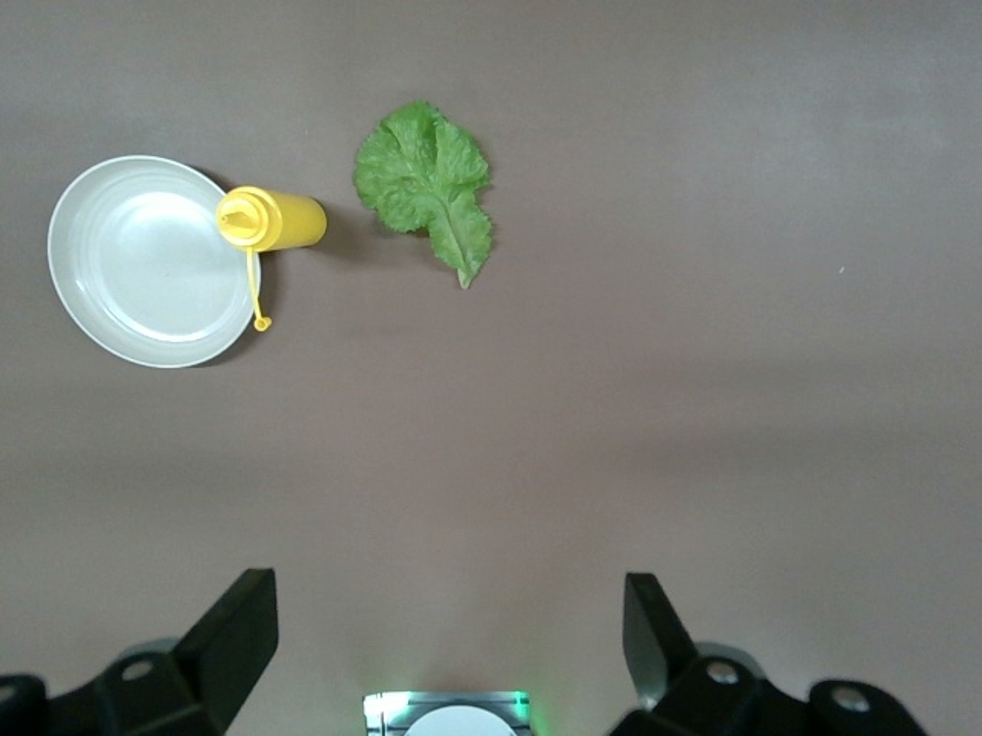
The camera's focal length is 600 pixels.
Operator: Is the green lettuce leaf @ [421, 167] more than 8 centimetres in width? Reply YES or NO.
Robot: YES
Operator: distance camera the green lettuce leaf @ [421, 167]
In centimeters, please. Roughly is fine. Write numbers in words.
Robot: Fifty-five centimetres
